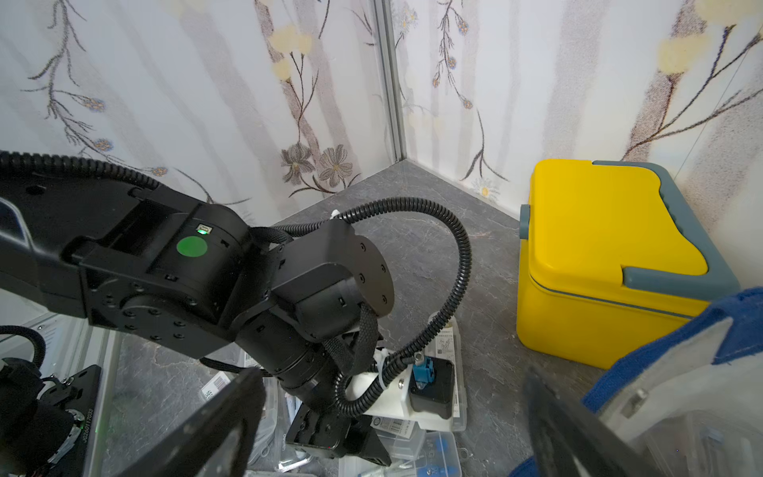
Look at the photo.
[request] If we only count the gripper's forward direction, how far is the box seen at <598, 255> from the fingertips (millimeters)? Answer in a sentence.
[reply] The along-axis distance from the fingertips to the box seen at <598, 255> works out to 172 millimetres.
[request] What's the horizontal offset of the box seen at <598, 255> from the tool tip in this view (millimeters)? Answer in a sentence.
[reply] To line the gripper up with the box seen at <598, 255>, it needs to move 213 millimetres to the right.
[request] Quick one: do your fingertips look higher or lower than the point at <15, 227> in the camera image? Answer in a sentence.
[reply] The fingertips are lower in the camera image.
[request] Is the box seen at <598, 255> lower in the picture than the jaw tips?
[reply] No.
